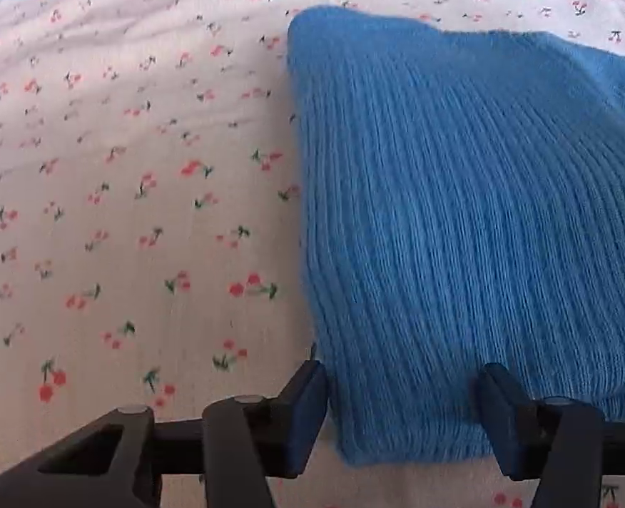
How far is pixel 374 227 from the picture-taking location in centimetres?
17.2

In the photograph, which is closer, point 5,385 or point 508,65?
point 5,385

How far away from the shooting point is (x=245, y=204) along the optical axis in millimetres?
241

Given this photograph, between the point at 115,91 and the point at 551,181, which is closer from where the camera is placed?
the point at 551,181

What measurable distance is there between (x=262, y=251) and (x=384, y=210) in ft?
0.214

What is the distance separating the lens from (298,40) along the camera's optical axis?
0.908 ft

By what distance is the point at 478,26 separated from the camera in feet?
1.150

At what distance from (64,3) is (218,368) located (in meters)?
0.509

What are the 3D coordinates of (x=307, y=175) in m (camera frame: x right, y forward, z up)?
(-0.002, 0.201, 0.029)

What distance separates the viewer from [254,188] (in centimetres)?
24.9

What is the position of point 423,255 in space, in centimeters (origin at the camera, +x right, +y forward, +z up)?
(3.4, 16.4, -0.1)

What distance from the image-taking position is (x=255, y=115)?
29.3cm

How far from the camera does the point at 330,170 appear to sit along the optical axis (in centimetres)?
19.4

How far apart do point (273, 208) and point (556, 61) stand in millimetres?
157

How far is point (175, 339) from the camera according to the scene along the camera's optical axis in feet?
0.643

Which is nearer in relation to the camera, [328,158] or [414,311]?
[414,311]

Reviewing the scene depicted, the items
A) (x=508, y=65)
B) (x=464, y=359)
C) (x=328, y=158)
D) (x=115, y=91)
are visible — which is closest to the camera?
(x=464, y=359)

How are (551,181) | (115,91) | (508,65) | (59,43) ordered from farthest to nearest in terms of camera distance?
(59,43), (115,91), (508,65), (551,181)

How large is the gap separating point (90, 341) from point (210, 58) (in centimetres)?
24.2

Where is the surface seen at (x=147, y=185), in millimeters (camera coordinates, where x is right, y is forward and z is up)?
(-86, 266, 35)

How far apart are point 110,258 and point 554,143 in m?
0.194

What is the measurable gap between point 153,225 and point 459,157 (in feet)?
0.461

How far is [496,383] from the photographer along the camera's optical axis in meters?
0.117
